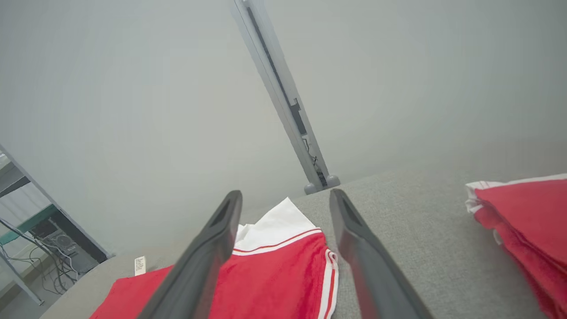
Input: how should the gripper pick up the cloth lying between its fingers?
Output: pinch a raised fold gently
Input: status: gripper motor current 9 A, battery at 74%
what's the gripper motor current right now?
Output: the gripper motor current is 9 A.
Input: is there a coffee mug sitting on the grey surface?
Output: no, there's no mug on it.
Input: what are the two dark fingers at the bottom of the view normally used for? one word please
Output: gripping
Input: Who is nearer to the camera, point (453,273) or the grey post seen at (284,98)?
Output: The nearer to the camera, of point (453,273) and the grey post seen at (284,98), is point (453,273).
